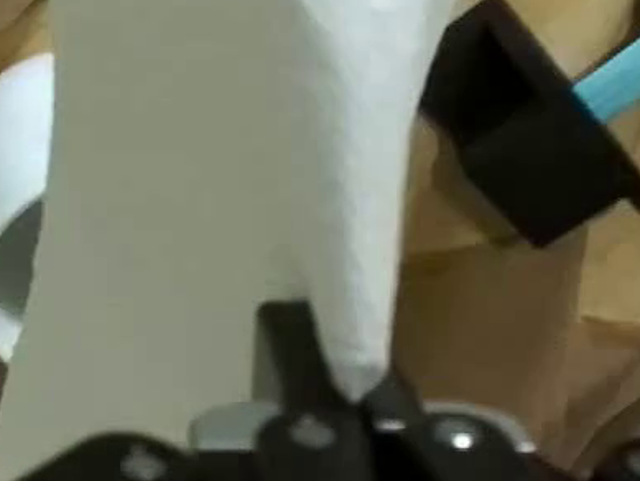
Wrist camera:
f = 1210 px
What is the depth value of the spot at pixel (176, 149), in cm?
17.2cm
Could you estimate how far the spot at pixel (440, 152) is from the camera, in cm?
48.7cm
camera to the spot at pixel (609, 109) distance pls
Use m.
0.460m
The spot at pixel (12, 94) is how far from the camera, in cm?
37.8cm
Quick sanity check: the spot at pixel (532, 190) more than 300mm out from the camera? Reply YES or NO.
YES
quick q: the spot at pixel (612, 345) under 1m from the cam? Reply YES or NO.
YES
